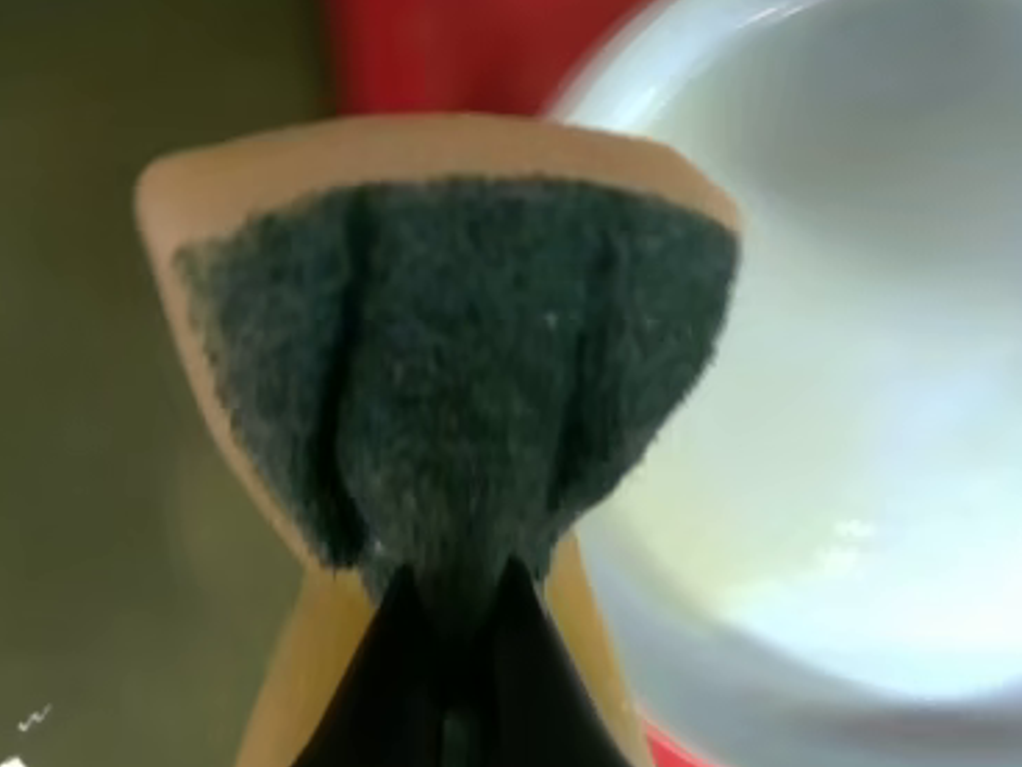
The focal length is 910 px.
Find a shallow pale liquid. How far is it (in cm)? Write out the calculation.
Pixel: (965, 468)
Edges: (929, 696), (1018, 2)
Apparent size = √((1018 − 929)² + (696 − 2)²) = 700 px
Physical size ≈ 15.1 cm
Depth = focal length × physical size ÷ apparent size = 910 × 15.1 ÷ 700 = 19.6 cm
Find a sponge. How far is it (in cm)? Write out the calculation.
Pixel: (459, 323)
Edges: (419, 180), (565, 532)
Apparent size = √((565 − 419)² + (532 − 180)²) = 381 px
Physical size ≈ 3.8 cm
Depth = focal length × physical size ÷ apparent size = 910 × 3.8 ÷ 381 = 9.1 cm
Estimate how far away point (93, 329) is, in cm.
21.9
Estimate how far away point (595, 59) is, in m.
0.197
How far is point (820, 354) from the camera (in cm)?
19.6
